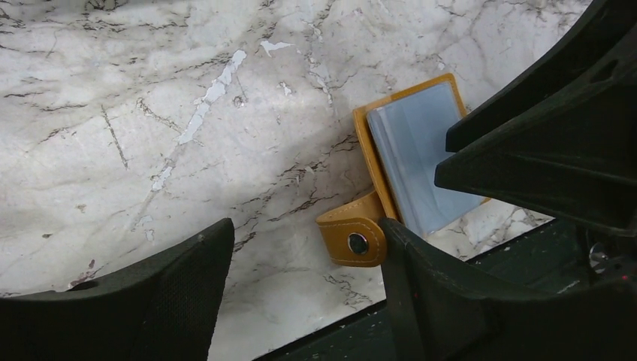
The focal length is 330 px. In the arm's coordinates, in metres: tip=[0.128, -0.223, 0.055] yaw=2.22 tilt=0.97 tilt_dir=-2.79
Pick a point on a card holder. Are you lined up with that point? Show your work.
Card holder: at (352, 235)
Going straight down, the gripper lands at: (275, 217)
Gap right in the picture ≈ 0.020 m
Gap up in the picture ≈ -0.005 m
Picture right, in the arm's axes = (cos(yaw), sin(yaw)) = (cos(2.22), sin(2.22)) = (-0.605, 0.797)
Picture up, in the arm's axes = (-sin(yaw), cos(yaw)) = (-0.797, -0.605)
Move = gap right · picture right + gap up · picture up = 0.020 · (-0.605, 0.797) + (-0.005) · (-0.797, -0.605) = (-0.008, 0.019) m
Goal = tip + move = (0.128, -0.223) + (-0.008, 0.019) = (0.120, -0.204) m
Distance to move = √((-0.008)² + 0.019²) = 0.021 m
Lined up (within 0.02 m)? 0.021 ≥ 0.02, so no
